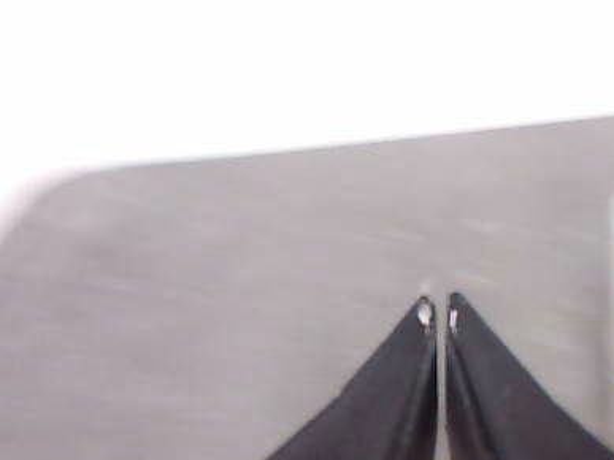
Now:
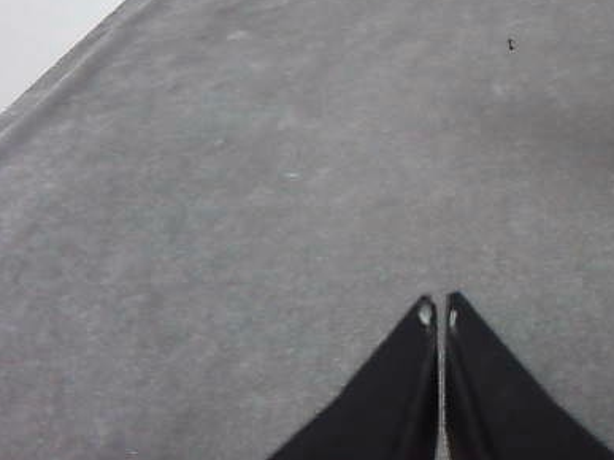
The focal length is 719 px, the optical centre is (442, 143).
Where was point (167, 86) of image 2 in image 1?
[43, 347]
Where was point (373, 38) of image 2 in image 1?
[249, 290]
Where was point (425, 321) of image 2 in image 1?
on the gripper
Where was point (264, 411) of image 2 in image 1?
out of view
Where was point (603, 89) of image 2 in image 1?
hidden
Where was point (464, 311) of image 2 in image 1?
on the gripper
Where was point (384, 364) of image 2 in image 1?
on the gripper
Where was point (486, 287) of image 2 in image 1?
out of view
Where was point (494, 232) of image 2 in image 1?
out of view
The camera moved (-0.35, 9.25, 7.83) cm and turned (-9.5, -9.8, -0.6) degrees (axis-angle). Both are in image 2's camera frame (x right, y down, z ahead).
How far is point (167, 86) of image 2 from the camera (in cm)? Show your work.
In image 1: (43, 347)
Lens distortion: small
Corrected for the turn = (43, 347) rotated by (9.5, 9.8, 0.6) degrees = (199, 210)
Parallax in y = 210 − 86 = 124 px
Pixels from centre = 210 − 143 = 67 px
Depth = (focal length × move down − pixels from centre × move ahead) ÷ parallax = (719 × 9.25 − 67 × 7.83) ÷ 124 = (6650.75 − 524.61) ÷ 124 = 6126.14 ÷ 124 = 49.4 cm
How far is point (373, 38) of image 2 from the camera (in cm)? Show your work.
In image 1: (249, 290)
Lens distortion: small
Corrected for the turn = (249, 290) rotated by (9.5, 9.8, 0.6) degrees = (378, 165)
Parallax in y = 165 − 38 = 127 px
Pixels from centre = 165 − 143 = 22 px
Depth = (focal length × move down − pixels from centre × move ahead) ÷ parallax = (719 × 9.25 − 22 × 7.83) ÷ 127 = (6650.75 − 172.26) ÷ 127 = 6478.49 ÷ 127 = 51.0 cm
